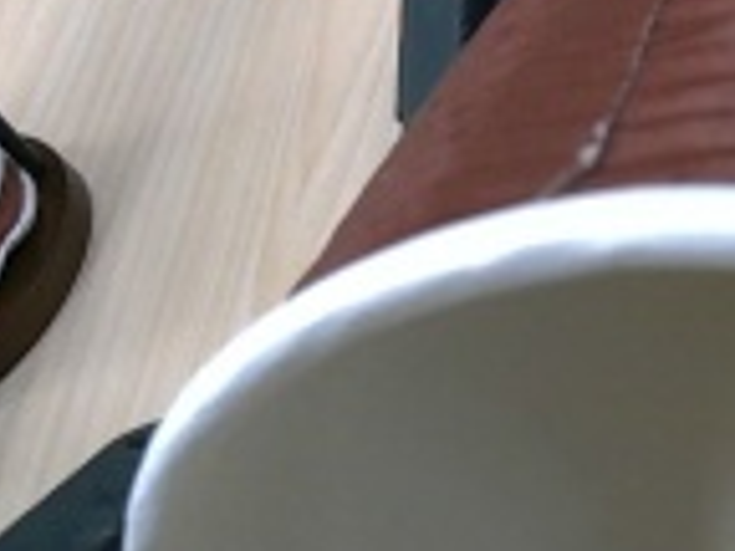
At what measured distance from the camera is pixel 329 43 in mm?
359

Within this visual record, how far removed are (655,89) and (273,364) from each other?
2.3cm

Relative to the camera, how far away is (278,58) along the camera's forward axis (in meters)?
0.37

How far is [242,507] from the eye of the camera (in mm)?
75

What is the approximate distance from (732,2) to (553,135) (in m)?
0.01

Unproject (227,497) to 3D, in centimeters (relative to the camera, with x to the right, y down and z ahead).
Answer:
(-0.9, 1.4, 7.4)

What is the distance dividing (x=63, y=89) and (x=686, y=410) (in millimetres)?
359

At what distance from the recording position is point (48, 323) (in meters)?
0.34

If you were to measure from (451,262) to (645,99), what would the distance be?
0.01 meters

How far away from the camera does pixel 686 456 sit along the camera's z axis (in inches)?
3.56

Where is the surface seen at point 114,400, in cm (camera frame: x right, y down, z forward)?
(-6.4, 3.3, 31.1)

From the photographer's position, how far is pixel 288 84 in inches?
14.04

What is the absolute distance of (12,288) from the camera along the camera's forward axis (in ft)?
1.11

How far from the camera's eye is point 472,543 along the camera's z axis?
0.290ft

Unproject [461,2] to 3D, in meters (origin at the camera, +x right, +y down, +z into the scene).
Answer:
(0.012, -0.032, 0.136)

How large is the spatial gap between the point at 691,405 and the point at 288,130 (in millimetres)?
263

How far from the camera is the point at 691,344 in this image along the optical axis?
88 mm
